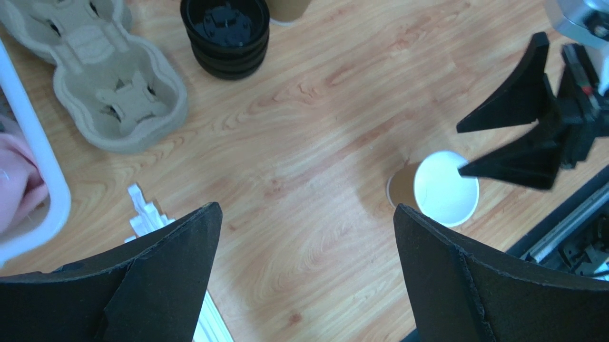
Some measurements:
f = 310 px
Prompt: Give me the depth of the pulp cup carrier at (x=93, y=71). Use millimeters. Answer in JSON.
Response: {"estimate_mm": 309}

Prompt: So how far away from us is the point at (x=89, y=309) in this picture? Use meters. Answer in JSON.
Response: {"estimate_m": 0.061}

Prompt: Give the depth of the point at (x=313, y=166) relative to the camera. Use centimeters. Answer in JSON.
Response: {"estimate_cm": 41.8}

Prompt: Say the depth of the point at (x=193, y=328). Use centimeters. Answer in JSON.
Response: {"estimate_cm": 11.7}

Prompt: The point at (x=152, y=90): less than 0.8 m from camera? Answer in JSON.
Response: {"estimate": true}

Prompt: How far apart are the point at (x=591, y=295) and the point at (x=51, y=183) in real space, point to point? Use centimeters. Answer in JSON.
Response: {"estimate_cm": 32.7}

